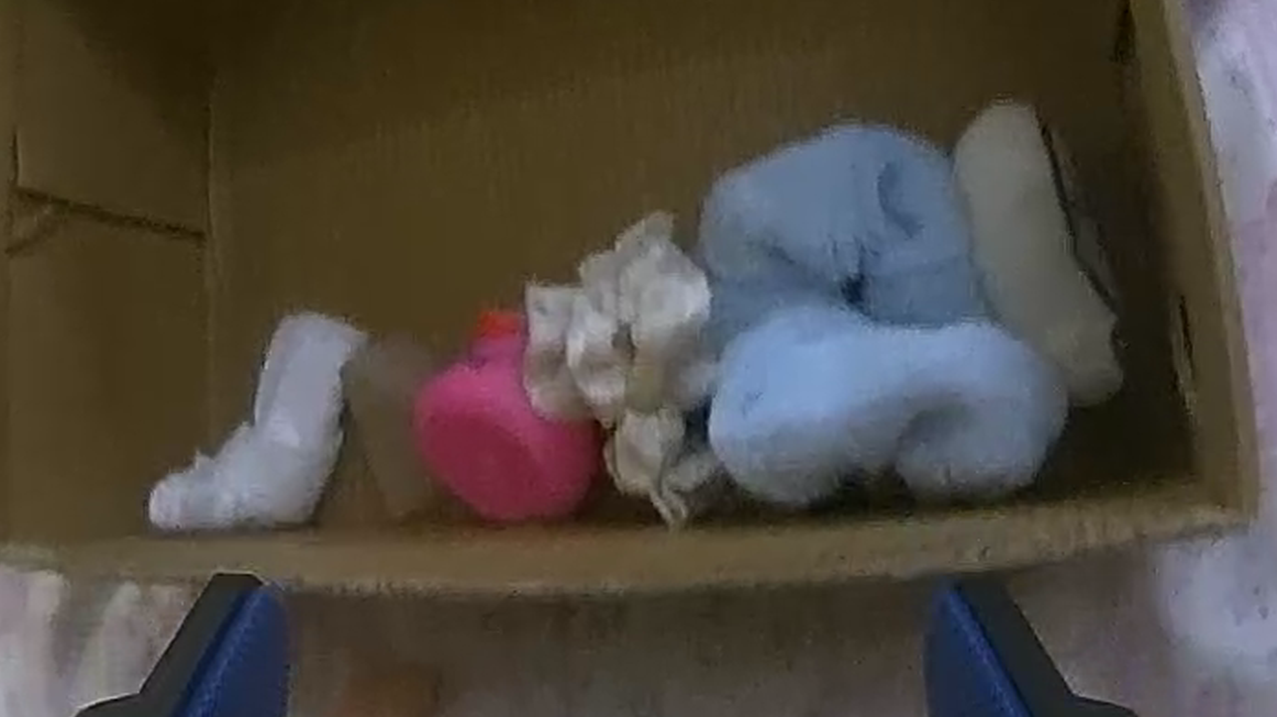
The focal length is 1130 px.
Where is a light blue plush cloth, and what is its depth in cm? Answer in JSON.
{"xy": [865, 340], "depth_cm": 20.1}
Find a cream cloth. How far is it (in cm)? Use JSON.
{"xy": [1030, 248], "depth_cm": 20.7}
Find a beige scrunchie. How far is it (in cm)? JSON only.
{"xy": [635, 367], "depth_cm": 22.2}
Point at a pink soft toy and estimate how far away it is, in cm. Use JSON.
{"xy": [498, 441], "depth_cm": 25.3}
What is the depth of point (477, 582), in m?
0.181
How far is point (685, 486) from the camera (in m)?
0.226
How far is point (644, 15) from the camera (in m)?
0.288
